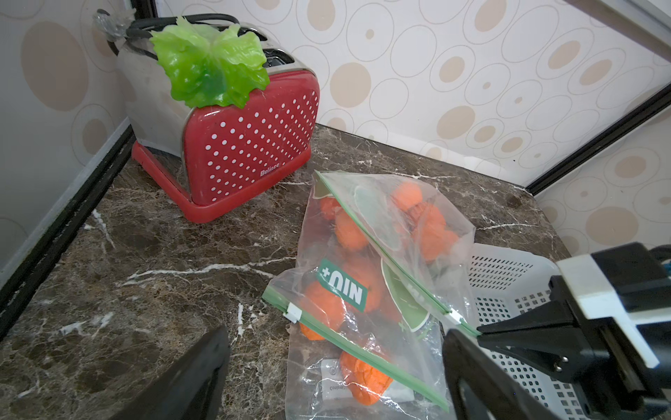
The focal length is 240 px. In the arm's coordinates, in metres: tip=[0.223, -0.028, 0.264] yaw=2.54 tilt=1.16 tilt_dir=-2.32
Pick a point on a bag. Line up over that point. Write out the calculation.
Bag: pixel (320, 397)
Going straight down, the gripper lands at: (264, 384)
Gap right in the picture ≈ 0.072 m
Gap up in the picture ≈ -0.011 m
Picture right, in the arm's axes = (cos(yaw), sin(yaw)) = (cos(2.54), sin(2.54)) = (-0.824, 0.566)
Picture up, in the arm's axes = (-sin(yaw), cos(yaw)) = (-0.566, -0.824)
Move = gap right × picture right + gap up × picture up = 0.072 × (-0.824, 0.566) + (-0.011) × (-0.566, -0.824) = (-0.053, 0.050) m
New position = tip + move = (0.223, -0.028) + (-0.053, 0.050) = (0.170, 0.022) m
Distance to move = √((-0.053)² + 0.050²) = 0.073 m
Lined up before moving (within 0.02 m)? 0.073 ≥ 0.02, so no
